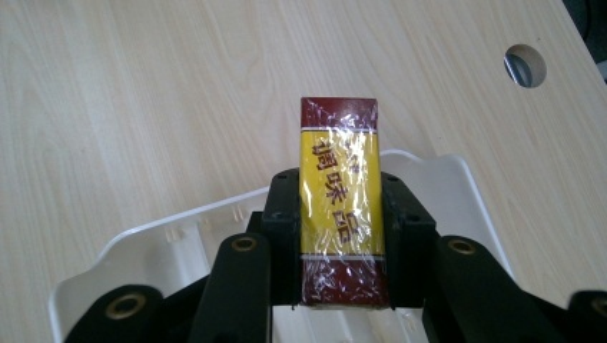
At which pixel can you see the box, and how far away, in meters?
[341, 193], 0.086 meters

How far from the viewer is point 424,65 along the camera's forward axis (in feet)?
0.996

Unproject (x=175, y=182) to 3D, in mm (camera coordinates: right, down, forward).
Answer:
(-103, 9, 250)

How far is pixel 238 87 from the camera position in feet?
0.894

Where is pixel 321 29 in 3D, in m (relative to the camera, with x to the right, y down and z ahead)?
(0.017, -0.135, 0.294)

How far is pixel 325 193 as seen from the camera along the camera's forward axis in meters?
0.086

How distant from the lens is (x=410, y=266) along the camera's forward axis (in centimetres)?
7.4

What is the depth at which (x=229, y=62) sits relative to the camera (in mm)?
276

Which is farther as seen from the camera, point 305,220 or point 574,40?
point 574,40

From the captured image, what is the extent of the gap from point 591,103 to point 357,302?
0.395 meters

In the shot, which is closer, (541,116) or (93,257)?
(93,257)

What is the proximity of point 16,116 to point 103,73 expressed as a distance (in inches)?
2.83

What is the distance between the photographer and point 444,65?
30.7 centimetres

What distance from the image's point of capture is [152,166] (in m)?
0.250

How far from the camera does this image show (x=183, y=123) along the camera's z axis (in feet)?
0.853

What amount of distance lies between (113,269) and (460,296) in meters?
0.213

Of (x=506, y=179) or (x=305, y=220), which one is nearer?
(x=305, y=220)

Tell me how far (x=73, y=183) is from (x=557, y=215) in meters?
0.427
